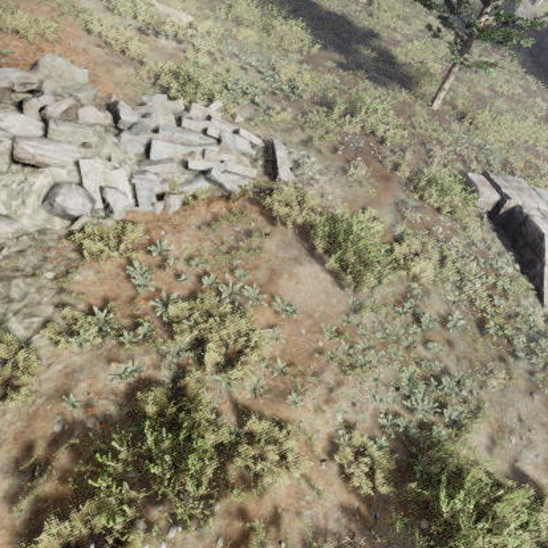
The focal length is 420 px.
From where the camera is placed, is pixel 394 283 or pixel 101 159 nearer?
pixel 101 159

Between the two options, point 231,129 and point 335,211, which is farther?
point 231,129

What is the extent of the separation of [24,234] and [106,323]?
1.88m

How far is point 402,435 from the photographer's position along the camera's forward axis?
595 centimetres

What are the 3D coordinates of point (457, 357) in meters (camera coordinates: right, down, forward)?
(3.03, 1.37, 7.05)

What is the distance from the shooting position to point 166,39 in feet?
36.2

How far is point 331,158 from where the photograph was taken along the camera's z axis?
30.4 feet

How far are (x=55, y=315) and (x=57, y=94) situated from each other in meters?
4.72

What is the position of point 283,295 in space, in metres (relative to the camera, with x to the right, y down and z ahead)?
(0.15, 0.32, 6.66)

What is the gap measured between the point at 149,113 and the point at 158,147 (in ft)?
3.67

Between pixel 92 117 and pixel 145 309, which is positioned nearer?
pixel 145 309

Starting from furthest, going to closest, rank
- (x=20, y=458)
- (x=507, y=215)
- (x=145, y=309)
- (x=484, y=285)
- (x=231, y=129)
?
(x=507, y=215) → (x=231, y=129) → (x=484, y=285) → (x=145, y=309) → (x=20, y=458)

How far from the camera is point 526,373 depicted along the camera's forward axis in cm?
735

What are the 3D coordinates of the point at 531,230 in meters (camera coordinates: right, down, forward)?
(5.60, -0.97, 9.08)

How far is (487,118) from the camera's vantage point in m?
12.6

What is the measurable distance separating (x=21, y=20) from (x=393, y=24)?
49.1 ft

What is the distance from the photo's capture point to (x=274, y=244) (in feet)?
23.9

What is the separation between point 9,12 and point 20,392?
829 cm

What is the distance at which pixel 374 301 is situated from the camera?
716cm

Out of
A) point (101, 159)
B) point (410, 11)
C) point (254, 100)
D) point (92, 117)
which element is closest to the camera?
point (101, 159)

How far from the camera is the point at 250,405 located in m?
5.50

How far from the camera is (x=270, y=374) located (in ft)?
19.1

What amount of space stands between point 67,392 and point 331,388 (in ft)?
10.8
